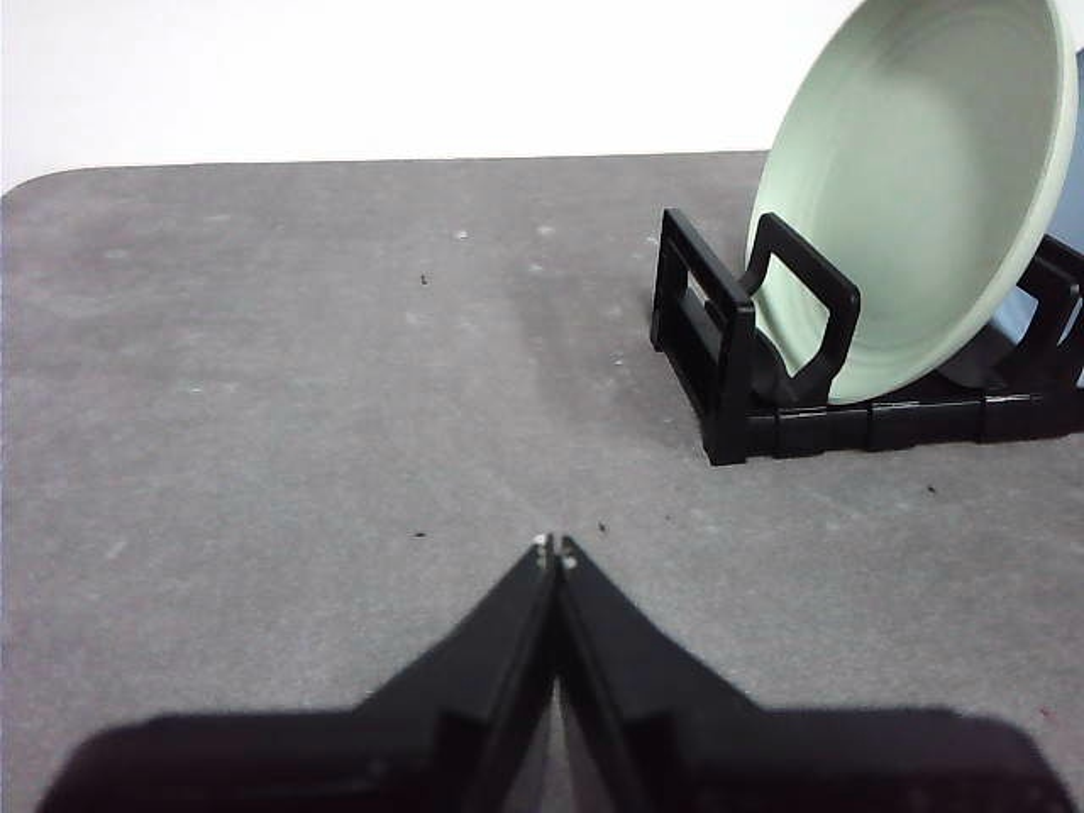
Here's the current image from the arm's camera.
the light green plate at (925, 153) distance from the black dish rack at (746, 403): 15 cm.
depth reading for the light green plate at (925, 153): 35 cm.
